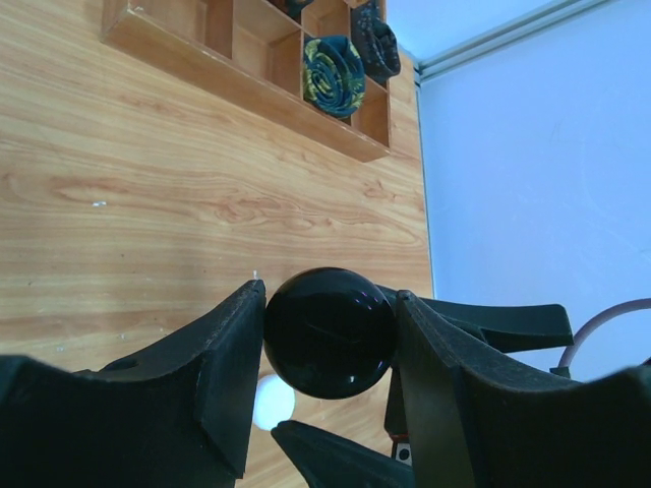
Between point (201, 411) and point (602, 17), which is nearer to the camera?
point (201, 411)

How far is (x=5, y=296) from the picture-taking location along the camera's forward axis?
239 mm

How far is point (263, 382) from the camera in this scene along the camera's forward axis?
362 millimetres

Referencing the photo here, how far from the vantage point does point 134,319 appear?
0.971 feet

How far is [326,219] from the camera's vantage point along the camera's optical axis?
0.484m

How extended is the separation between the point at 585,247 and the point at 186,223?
59.0 cm

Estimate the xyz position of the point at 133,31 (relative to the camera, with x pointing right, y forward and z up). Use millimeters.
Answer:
(-147, 291, 160)

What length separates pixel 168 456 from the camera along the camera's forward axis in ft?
0.219

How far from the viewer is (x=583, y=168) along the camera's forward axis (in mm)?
625

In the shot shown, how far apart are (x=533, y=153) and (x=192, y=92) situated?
0.568m

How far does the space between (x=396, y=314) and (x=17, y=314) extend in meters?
0.239

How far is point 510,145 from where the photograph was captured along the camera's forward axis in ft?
2.300

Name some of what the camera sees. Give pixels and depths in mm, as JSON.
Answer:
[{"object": "round black case", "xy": [328, 341], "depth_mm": 136}, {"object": "wooden compartment tray", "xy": [245, 89], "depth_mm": 371}]

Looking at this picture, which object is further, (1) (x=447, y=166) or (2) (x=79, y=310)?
(1) (x=447, y=166)

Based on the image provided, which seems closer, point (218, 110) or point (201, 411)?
point (201, 411)

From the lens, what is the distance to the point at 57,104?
0.274 meters

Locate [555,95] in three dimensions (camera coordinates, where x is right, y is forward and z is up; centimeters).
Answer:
(37.5, 65.8, 25.5)

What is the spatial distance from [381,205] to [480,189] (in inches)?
9.85
